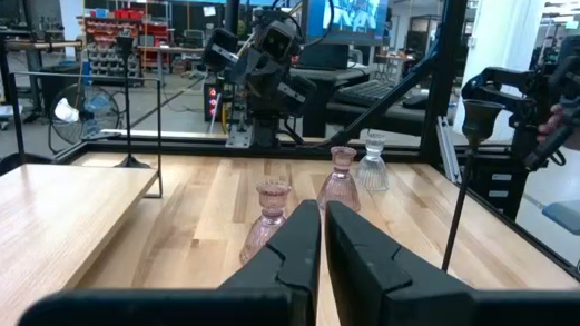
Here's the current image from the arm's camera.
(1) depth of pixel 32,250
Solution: approximately 33.9 centimetres
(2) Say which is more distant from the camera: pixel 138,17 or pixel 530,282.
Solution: pixel 138,17
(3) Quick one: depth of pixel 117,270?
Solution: approximately 40.4 centimetres
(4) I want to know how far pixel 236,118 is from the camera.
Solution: approximately 78.1 centimetres
